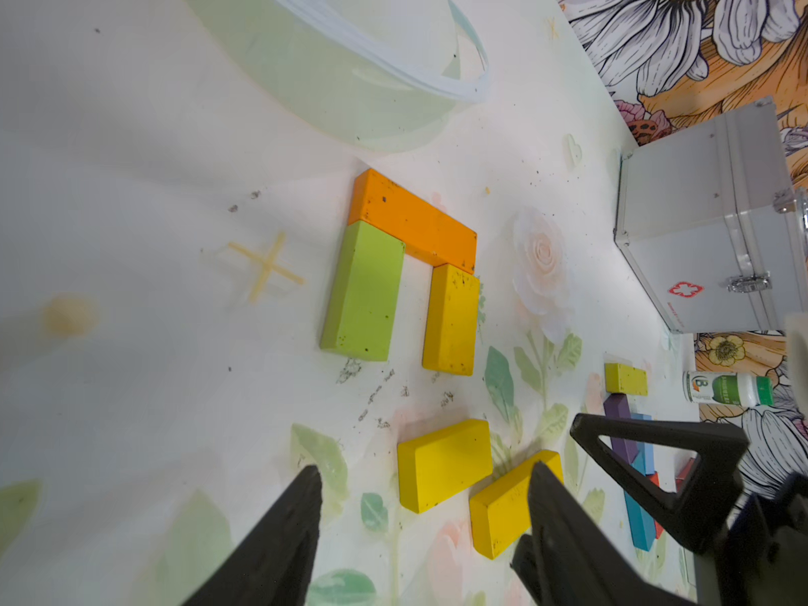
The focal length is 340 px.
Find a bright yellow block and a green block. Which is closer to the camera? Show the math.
Bright yellow block: at (454, 293), depth ≈ 20.5 cm
Green block: at (356, 335), depth ≈ 15.7 cm
Comparison: 15.7 < 20.5
Closer: green block
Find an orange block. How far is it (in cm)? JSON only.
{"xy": [441, 241], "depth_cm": 20.4}
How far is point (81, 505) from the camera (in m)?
0.103
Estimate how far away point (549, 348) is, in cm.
29.9
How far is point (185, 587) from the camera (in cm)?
11.7
